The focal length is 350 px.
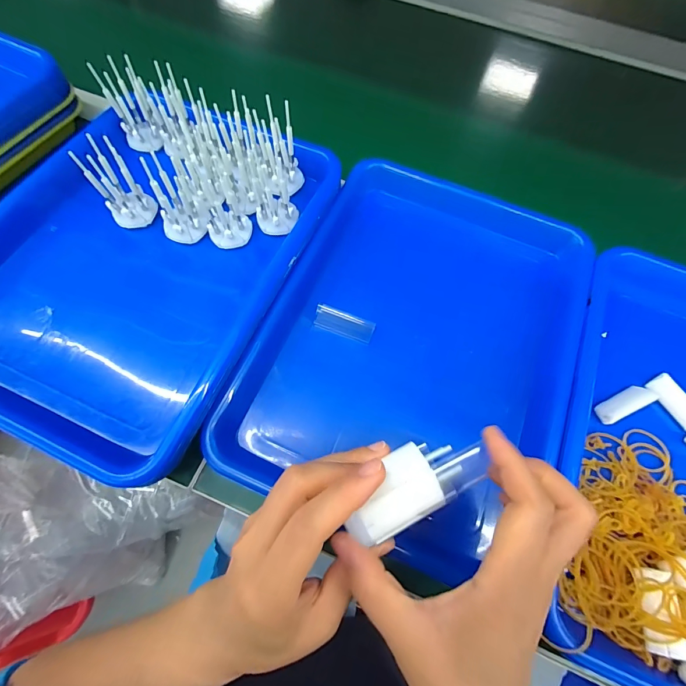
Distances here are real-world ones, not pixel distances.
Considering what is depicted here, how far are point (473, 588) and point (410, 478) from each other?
54 mm

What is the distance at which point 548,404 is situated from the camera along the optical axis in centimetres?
27.6

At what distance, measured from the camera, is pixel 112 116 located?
346mm

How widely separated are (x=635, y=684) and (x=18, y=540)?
0.785m

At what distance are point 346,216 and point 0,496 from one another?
710mm

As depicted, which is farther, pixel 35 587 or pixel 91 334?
pixel 35 587

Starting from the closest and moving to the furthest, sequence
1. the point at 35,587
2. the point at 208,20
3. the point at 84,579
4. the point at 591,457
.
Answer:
the point at 591,457 < the point at 35,587 < the point at 84,579 < the point at 208,20

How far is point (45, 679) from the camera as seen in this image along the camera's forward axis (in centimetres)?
22.0

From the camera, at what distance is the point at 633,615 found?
0.217m

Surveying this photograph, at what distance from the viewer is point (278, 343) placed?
303 mm

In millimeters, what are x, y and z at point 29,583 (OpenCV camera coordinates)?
(-496, 380, 557)

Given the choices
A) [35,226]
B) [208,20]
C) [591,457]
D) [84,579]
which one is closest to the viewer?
[591,457]

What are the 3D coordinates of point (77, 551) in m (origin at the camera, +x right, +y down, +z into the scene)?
(-0.456, 0.357, 0.603)

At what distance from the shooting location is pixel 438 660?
159 mm

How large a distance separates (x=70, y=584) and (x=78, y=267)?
0.597m

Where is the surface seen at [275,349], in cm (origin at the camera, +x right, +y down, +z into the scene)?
(-5.8, 0.5, 30.2)

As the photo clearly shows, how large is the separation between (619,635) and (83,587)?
0.780 metres

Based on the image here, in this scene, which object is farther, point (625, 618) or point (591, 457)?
point (591, 457)

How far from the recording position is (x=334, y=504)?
158 mm

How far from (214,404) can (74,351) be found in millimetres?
123

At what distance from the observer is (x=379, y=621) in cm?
16.8

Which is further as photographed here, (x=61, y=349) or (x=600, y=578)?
(x=61, y=349)

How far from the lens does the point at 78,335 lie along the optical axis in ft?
0.933
